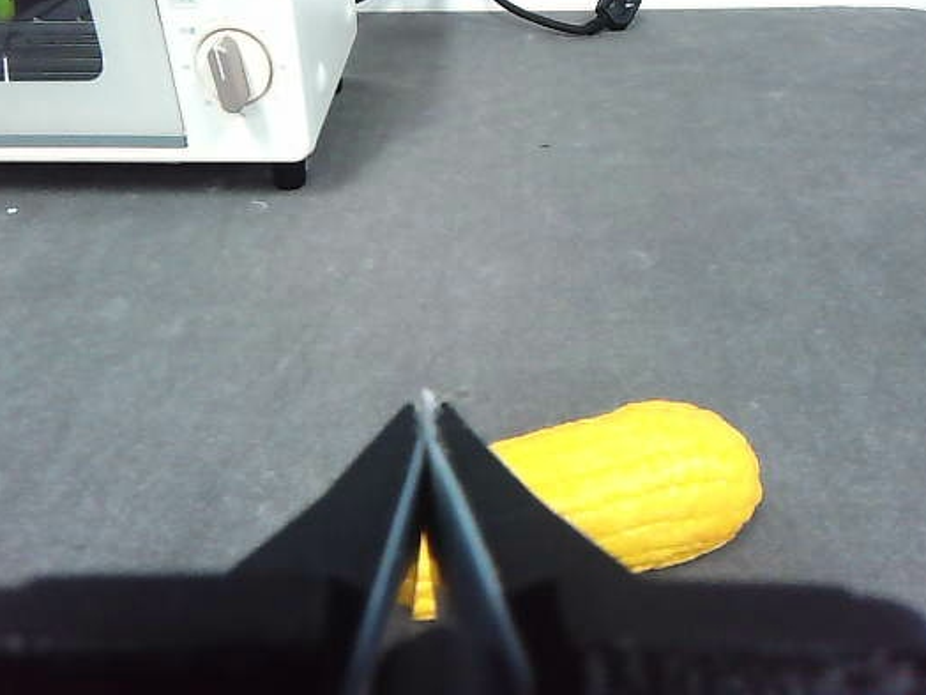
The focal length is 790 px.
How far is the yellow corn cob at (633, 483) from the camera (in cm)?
22.4
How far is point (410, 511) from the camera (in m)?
0.105
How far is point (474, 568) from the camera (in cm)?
8.5
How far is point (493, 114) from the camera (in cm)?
53.9
